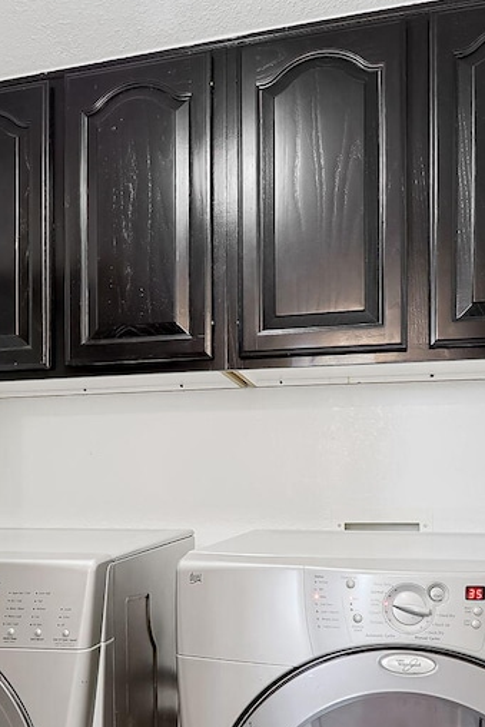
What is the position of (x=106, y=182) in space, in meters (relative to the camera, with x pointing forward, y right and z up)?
(1.91, -0.36, 0.46)

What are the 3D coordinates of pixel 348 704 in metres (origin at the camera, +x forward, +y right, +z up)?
(1.10, 0.18, -0.57)

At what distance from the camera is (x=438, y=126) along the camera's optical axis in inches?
68.1

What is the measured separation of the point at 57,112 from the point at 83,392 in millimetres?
775

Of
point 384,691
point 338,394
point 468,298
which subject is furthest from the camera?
point 338,394

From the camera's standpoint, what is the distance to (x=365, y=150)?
177cm

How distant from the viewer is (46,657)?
1.18 metres

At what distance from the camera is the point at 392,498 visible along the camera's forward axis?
1928 mm

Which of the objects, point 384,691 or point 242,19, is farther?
point 242,19

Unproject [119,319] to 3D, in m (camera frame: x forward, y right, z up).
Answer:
(1.85, -0.32, 0.11)

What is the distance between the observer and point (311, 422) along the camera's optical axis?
2023 mm

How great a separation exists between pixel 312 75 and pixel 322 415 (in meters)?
0.85

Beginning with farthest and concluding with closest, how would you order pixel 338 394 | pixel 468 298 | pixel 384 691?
pixel 338 394
pixel 468 298
pixel 384 691

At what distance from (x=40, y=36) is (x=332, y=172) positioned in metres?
0.79

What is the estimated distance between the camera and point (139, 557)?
1428 millimetres

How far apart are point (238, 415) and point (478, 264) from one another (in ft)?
2.55

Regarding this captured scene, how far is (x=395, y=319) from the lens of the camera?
1689 mm

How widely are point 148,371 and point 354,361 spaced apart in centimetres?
52

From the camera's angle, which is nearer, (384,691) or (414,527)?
(384,691)

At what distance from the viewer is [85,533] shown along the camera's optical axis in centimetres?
179

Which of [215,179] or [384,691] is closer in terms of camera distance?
[384,691]

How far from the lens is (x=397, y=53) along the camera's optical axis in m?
1.78

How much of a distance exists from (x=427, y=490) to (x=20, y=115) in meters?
1.49
